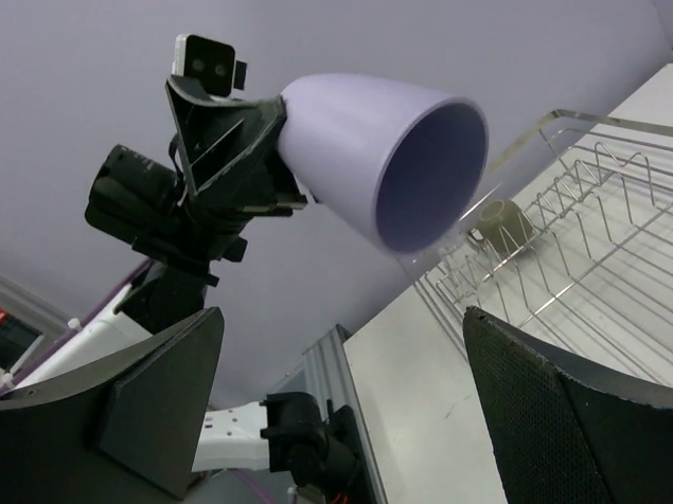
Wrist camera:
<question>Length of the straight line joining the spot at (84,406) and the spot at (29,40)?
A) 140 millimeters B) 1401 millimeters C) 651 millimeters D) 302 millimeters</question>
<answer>C</answer>
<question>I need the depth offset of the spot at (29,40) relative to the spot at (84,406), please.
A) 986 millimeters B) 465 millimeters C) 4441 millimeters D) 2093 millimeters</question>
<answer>B</answer>
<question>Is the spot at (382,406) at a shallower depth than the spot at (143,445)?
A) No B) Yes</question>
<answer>A</answer>
